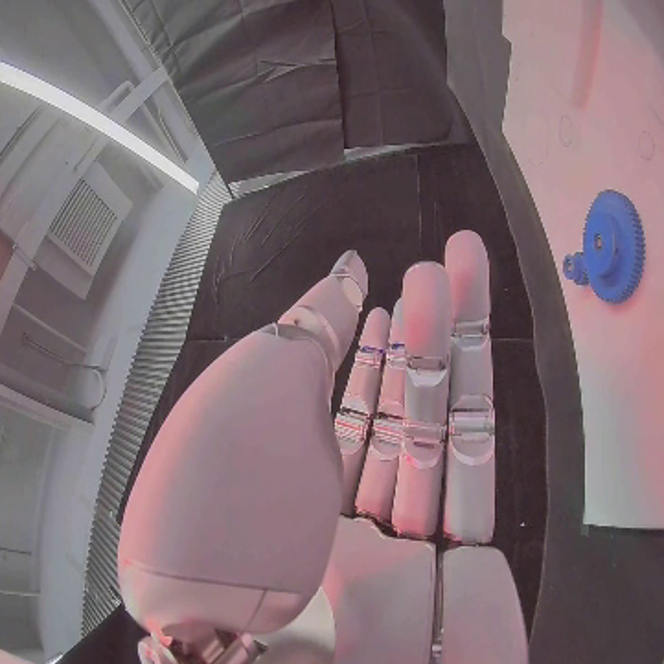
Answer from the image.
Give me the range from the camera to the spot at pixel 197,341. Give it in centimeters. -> 99.2 cm
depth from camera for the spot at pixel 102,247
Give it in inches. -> 51.9 in
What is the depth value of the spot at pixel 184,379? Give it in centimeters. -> 92.0 cm
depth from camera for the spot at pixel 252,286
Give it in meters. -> 1.016 m
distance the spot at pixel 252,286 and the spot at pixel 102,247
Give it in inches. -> 55.4 in
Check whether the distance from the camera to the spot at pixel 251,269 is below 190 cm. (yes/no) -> yes
